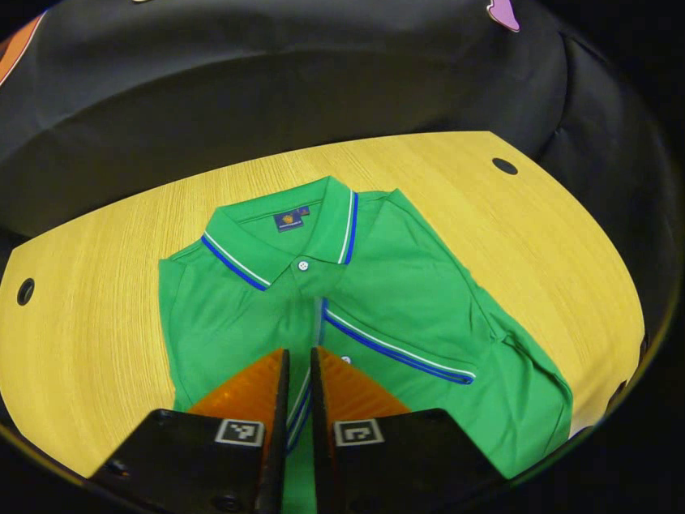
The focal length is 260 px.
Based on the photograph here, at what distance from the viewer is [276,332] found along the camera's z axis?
193 millimetres

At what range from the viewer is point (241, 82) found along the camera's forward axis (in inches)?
8.80

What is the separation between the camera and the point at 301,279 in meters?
0.223

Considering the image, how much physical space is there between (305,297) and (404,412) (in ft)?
0.481

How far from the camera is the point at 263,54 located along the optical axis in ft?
0.657

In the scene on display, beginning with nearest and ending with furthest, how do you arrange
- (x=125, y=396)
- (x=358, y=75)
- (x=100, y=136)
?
(x=125, y=396), (x=100, y=136), (x=358, y=75)

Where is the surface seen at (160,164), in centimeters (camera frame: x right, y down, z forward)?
(-24.8, -14.6, 27.2)

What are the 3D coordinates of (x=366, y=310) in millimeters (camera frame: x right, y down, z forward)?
(20, 49, 204)

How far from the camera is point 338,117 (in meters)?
0.331

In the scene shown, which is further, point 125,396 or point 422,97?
point 422,97

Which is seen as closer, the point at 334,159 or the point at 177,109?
the point at 177,109

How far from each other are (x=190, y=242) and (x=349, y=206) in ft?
0.597

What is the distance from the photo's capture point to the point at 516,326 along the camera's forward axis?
0.618ft

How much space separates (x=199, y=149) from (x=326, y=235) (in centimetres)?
22.8

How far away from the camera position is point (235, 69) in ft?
0.669

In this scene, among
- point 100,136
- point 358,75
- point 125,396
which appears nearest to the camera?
point 125,396

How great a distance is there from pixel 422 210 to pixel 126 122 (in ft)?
1.258

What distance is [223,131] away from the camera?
27.8cm

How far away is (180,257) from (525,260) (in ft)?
1.269

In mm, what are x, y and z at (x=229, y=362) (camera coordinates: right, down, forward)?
(-85, 96, 174)

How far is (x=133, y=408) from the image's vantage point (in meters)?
0.132

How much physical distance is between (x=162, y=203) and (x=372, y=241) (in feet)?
0.915
